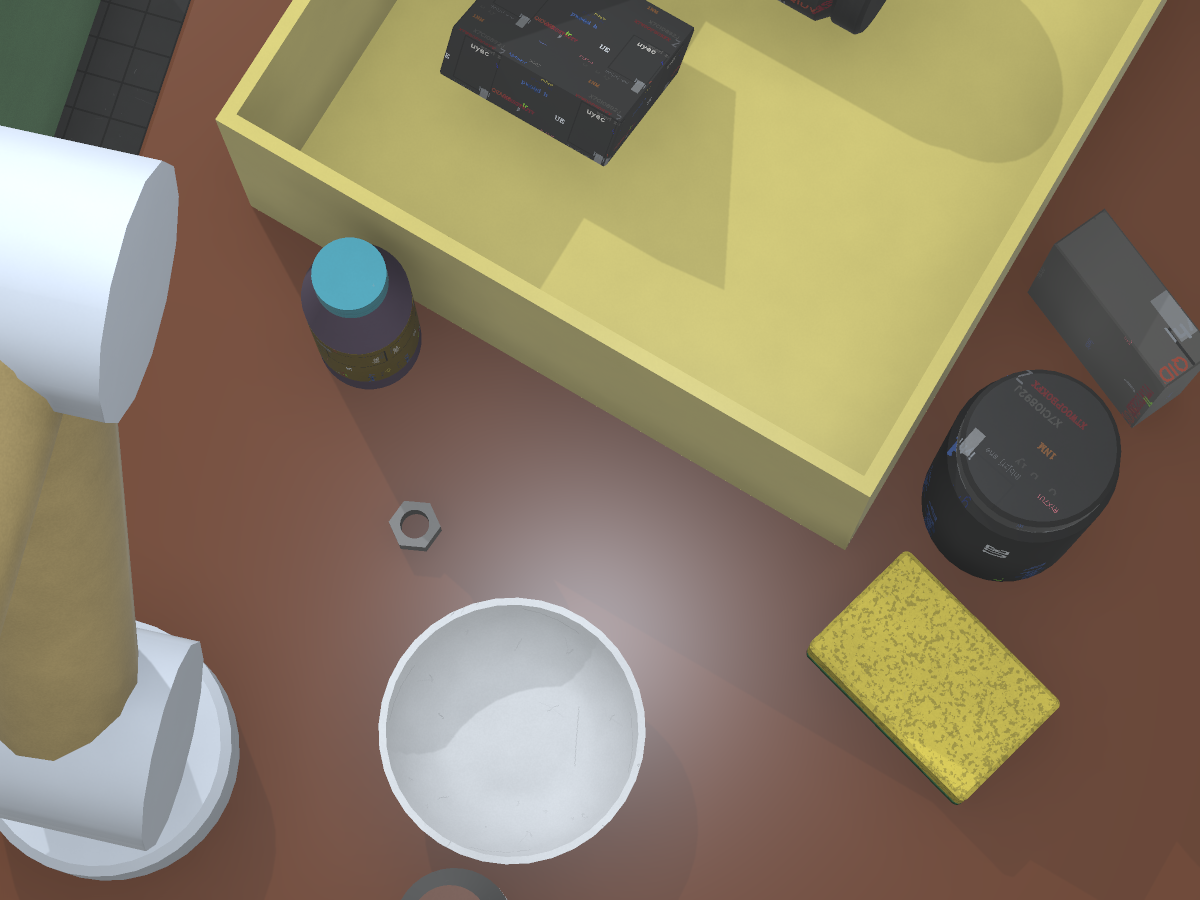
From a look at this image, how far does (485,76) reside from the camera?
4.078 ft

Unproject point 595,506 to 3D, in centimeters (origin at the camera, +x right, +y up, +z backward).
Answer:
(-0.2, -2.4, -125.4)

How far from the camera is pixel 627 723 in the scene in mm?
1213

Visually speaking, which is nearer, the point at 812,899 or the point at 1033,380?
the point at 1033,380

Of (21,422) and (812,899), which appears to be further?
(812,899)

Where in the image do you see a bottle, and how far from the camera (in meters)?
(361, 313), 1.169 meters

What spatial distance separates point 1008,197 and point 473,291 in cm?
25.1

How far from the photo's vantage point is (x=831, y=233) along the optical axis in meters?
1.276

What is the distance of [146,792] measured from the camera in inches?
42.34

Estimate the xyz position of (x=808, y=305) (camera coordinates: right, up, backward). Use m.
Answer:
(0.091, 0.063, -1.269)

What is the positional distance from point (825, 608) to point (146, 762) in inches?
12.53

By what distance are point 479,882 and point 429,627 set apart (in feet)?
0.398

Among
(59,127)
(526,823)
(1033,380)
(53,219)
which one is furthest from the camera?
(59,127)

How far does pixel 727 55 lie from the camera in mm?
1293

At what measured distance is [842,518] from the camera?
1195 mm

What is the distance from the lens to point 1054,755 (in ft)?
4.042

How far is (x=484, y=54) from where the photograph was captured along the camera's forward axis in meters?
1.235

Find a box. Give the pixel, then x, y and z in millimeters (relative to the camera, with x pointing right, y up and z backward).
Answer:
[569,64], at (-13, 163, -1236)

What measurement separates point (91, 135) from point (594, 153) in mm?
1109
